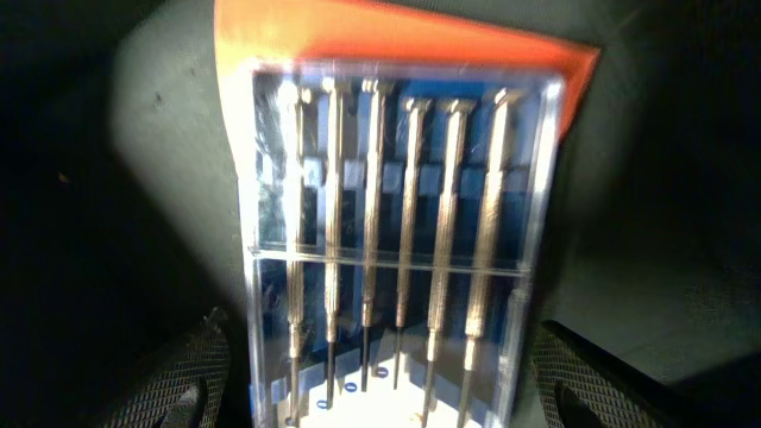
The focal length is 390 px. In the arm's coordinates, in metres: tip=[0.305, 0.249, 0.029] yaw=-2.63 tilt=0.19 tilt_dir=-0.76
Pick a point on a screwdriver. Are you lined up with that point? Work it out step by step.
Screwdriver: at (416, 106)
Going straight down, the gripper lands at: (379, 322)
Error right in the picture ≈ 0.009 m
Error up in the picture ≈ 0.059 m
Picture right, in the arm's axes = (cos(yaw), sin(yaw)) = (cos(-2.63), sin(-2.63)) = (-0.872, -0.490)
Picture up, in the arm's axes = (-sin(yaw), cos(yaw)) = (0.490, -0.872)
Move = error right · picture right + error up · picture up = 0.009 · (-0.872, -0.490) + 0.059 · (0.490, -0.872) = (0.021, -0.056) m
New position = tip + move = (0.305, 0.249) + (0.021, -0.056) = (0.326, 0.193) m
Length of the move = √(0.021² + (-0.056)²) = 0.060 m
Lined up (within 0.02 m)? 0.060 ≥ 0.02, so no
